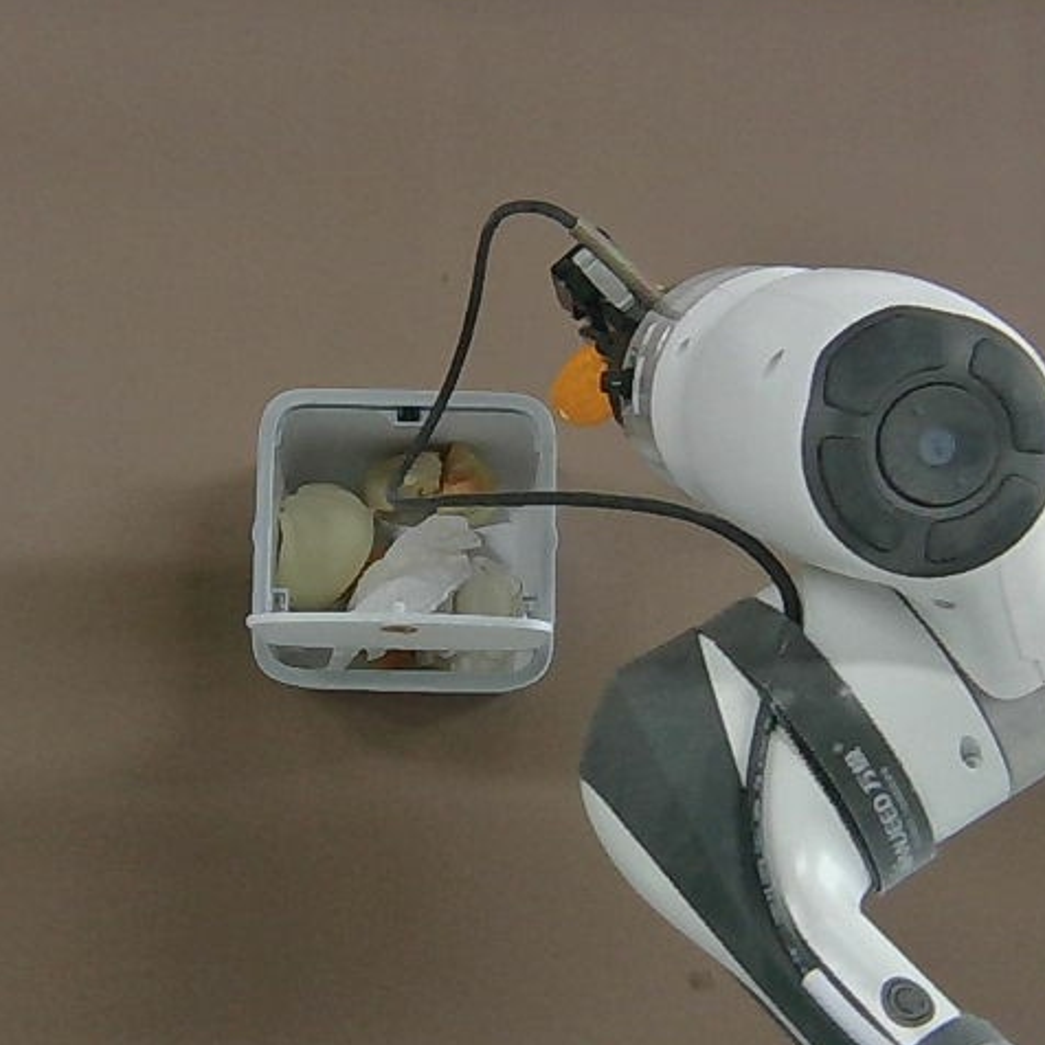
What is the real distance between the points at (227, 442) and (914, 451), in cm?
55.6
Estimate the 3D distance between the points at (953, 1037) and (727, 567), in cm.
50.0
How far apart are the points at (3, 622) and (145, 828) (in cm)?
14.6
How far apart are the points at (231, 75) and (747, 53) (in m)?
0.319
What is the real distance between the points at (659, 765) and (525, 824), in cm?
41.6
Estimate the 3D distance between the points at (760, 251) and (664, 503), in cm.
44.3
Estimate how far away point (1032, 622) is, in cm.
42.9
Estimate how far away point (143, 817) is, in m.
0.858
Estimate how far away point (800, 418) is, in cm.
40.4
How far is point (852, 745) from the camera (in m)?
0.444
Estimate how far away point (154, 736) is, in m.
0.860
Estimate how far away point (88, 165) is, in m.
0.919
